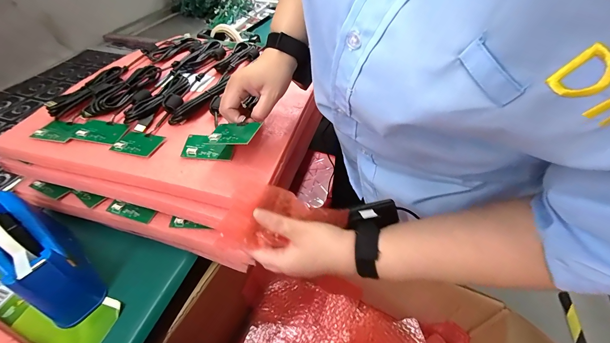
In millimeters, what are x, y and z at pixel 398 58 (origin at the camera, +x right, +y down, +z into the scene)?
(60, -72, 174)

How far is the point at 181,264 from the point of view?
16.72 inches

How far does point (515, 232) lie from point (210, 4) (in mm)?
1276

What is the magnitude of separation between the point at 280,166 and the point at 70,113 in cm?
36.3

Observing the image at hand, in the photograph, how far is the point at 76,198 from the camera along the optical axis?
43.1 cm

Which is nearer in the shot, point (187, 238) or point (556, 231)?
point (556, 231)

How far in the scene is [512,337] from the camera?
37.4cm

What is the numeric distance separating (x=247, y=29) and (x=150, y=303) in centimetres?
101.9

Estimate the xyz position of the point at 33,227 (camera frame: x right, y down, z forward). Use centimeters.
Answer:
(-36.6, 7.5, 36.7)

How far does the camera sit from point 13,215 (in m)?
0.372

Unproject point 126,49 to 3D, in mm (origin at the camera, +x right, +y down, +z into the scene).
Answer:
(-598, -411, 915)

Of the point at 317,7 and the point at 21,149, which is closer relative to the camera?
the point at 317,7

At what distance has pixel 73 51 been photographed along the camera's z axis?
0.887 metres

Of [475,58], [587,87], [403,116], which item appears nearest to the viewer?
[587,87]

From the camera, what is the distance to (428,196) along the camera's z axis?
1.199 feet

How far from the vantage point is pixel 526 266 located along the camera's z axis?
23.9 cm

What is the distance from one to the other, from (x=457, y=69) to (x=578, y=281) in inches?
8.16

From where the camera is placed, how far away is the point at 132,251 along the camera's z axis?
1.439 feet

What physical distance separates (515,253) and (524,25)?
203 mm

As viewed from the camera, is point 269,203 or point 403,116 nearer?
point 403,116

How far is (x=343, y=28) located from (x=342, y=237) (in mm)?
208

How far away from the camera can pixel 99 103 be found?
0.445 m

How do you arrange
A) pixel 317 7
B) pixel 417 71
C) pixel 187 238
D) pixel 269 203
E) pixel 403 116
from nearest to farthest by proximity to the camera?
pixel 417 71
pixel 403 116
pixel 317 7
pixel 269 203
pixel 187 238
